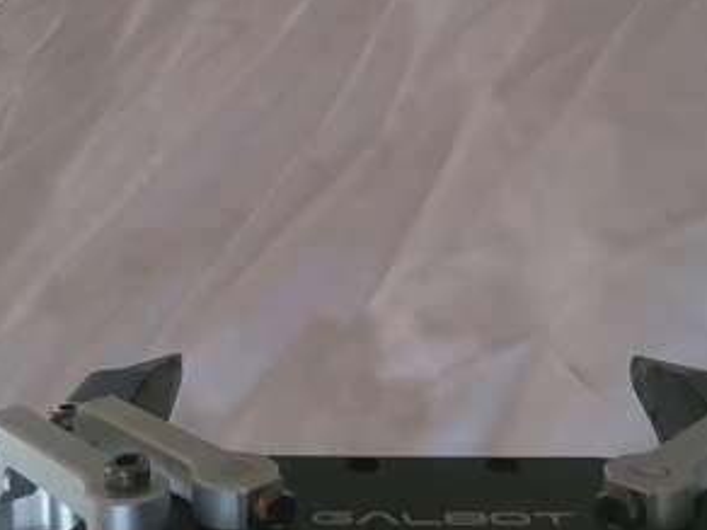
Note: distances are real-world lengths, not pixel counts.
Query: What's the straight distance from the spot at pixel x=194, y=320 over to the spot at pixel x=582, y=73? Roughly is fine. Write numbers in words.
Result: Twenty-three centimetres.
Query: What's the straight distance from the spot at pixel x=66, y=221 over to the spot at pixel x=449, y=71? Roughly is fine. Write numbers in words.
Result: Twenty-seven centimetres.
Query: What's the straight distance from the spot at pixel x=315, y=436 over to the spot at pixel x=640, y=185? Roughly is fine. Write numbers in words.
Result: Sixteen centimetres.
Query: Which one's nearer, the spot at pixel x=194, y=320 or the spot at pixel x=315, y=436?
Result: The spot at pixel x=315, y=436.
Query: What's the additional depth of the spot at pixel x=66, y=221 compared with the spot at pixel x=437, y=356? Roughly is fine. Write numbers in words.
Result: Twenty-four centimetres.
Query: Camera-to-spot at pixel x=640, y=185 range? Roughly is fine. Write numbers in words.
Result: Thirty-eight centimetres.
